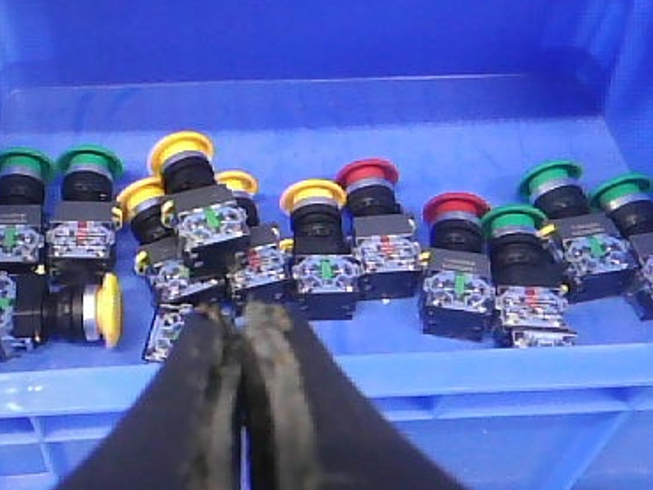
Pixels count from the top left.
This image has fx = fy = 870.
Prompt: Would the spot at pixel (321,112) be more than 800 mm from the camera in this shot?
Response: nope

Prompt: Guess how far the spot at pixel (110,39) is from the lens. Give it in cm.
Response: around 53 cm

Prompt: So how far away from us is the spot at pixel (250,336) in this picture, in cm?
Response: around 10 cm

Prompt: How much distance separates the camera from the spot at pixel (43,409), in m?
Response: around 0.26 m

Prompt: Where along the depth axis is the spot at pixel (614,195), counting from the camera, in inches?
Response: around 20 in

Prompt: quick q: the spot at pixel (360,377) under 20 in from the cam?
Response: yep

